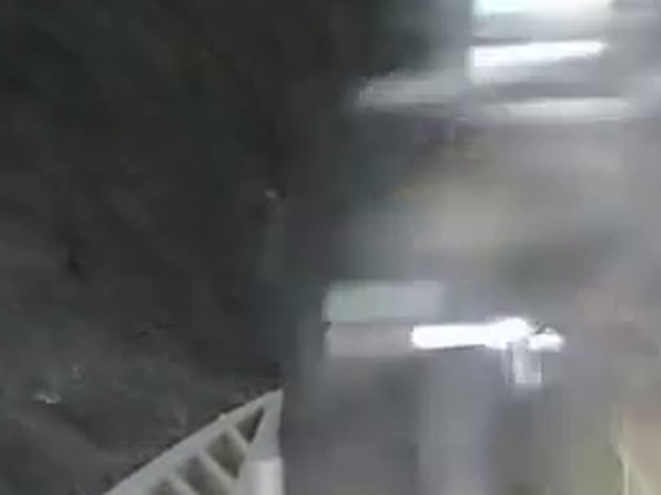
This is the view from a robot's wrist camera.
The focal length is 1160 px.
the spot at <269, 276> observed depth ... 0.140 m.
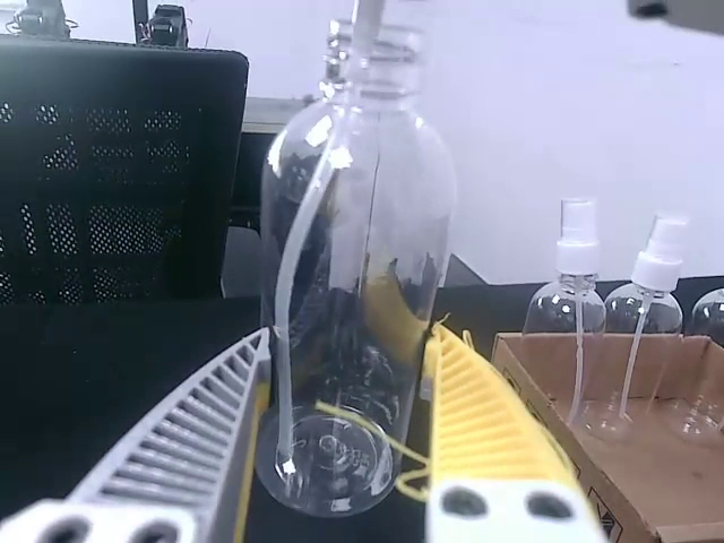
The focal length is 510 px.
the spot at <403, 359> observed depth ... 0.121 m.
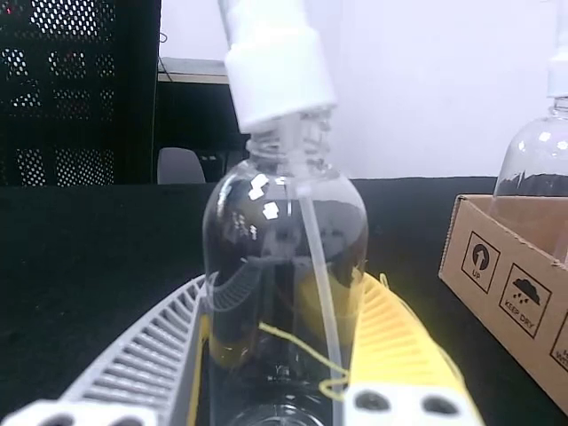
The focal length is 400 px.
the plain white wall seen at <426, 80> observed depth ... 0.860 m.
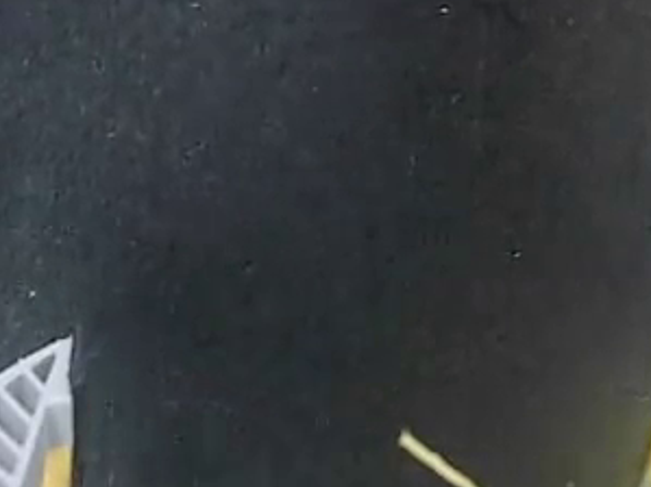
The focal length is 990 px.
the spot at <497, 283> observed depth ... 0.198 m.
